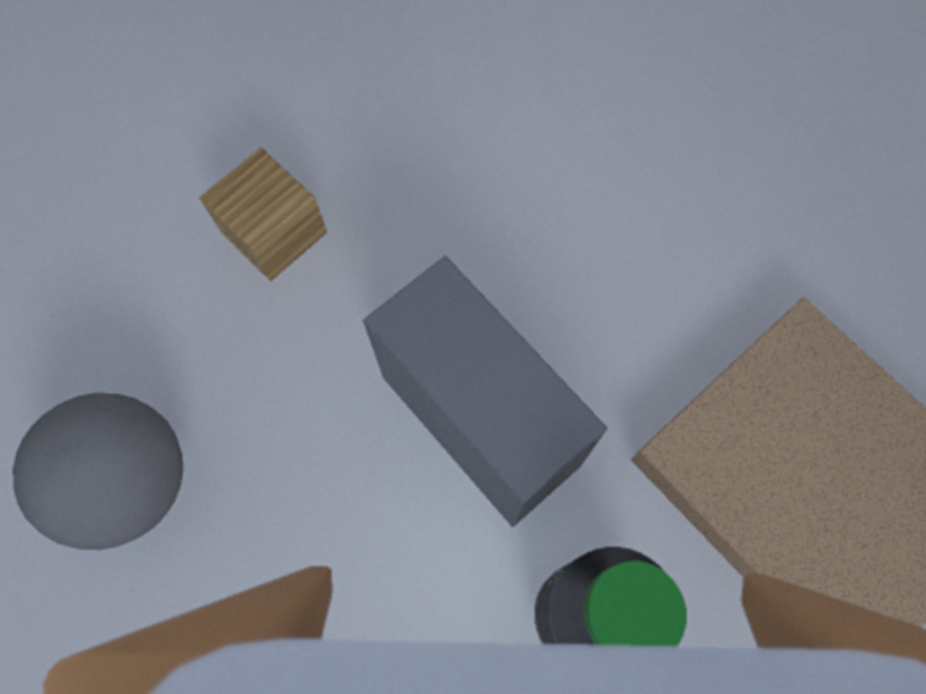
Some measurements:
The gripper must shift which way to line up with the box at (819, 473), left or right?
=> right
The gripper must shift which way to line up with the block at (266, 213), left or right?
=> left
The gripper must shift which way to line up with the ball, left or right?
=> left
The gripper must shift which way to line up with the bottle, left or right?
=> right
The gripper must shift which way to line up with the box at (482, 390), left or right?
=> left
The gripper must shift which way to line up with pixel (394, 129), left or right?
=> left
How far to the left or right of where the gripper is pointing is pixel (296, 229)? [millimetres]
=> left by 103mm
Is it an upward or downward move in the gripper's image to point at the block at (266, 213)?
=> up
